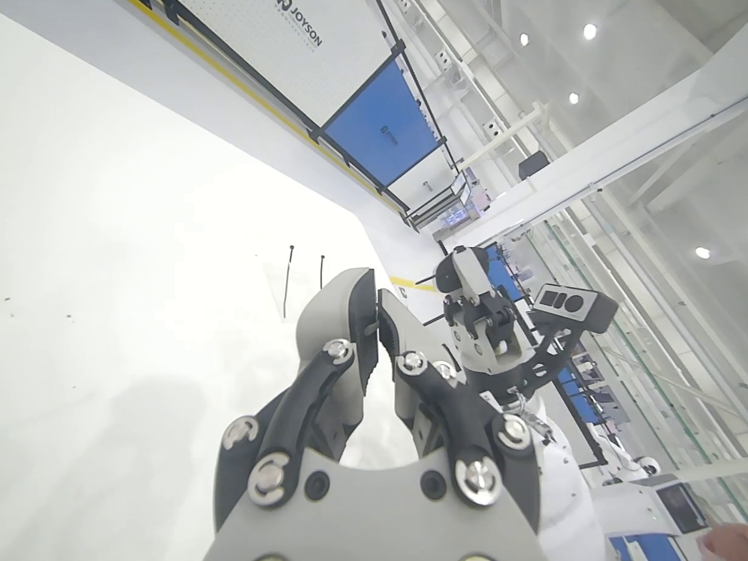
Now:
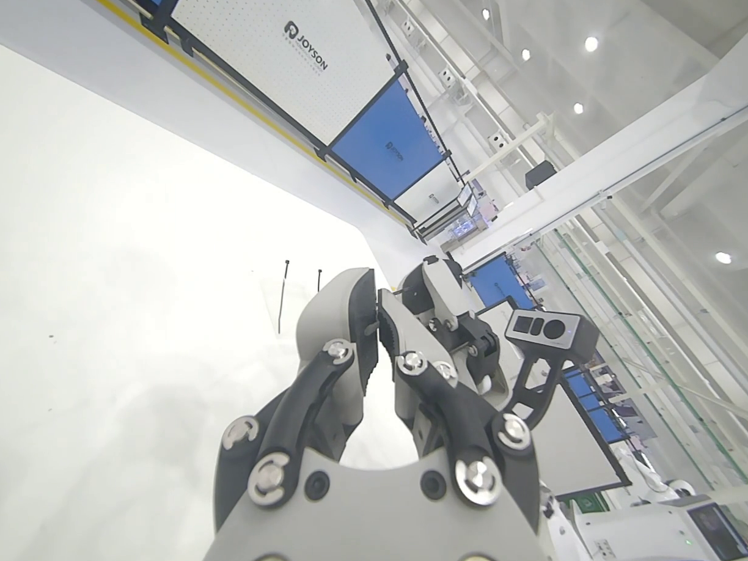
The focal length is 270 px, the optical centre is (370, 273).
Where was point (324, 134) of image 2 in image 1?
[317, 115]
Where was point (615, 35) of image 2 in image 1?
[613, 24]
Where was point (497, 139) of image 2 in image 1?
[492, 127]
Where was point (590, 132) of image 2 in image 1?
[584, 123]
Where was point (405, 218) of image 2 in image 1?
[398, 205]
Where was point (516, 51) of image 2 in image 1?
[514, 35]
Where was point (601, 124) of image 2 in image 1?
[594, 116]
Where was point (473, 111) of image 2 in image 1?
[469, 96]
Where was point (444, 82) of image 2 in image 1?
[440, 65]
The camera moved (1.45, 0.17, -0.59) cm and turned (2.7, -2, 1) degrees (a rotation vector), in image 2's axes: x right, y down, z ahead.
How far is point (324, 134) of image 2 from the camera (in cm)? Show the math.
Same point in image 1: (317, 115)
Lens distortion: small
Corrected for the turn = (317, 115) rotated by (-2.7, 2, -1) degrees = (325, 133)
Disparity in x = 325 − 324 = 1 px, too small to triangulate
Estimated depth ≈ 213.3 cm
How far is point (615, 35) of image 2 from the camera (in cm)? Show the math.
Same point in image 1: (613, 24)
Lens distortion: small
Corrected for the turn = (613, 24) rotated by (-2.7, 2, -1) degrees = (616, 35)
Disparity in x = 616 − 615 = 1 px, too small to triangulate
Estimated depth ≈ 258.2 cm
